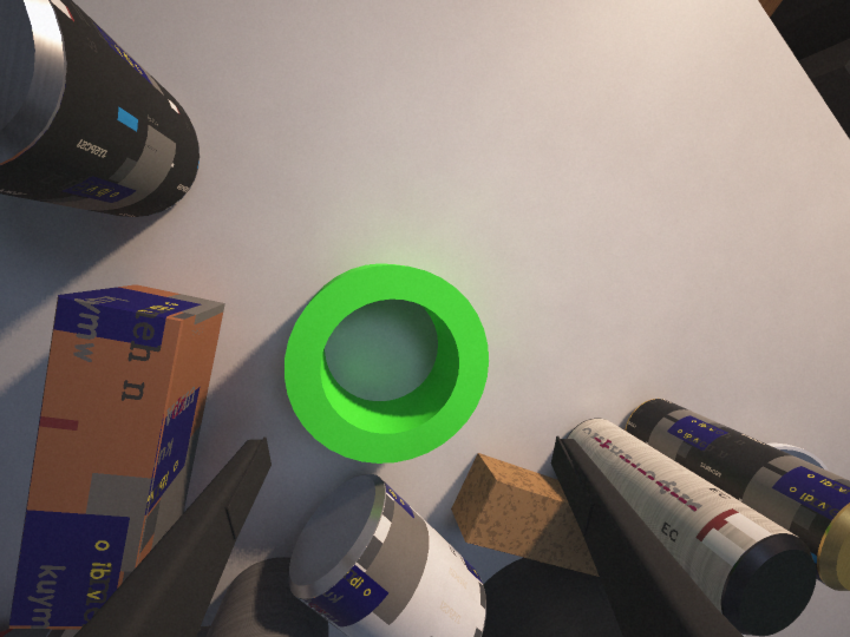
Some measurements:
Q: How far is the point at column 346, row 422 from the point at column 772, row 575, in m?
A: 0.210
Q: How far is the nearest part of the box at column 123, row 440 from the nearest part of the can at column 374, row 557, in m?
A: 0.070
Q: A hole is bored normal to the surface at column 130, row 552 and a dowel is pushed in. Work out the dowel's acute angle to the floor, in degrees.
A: 90
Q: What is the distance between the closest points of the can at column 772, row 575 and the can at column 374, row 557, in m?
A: 0.097
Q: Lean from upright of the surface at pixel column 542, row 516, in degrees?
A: 90
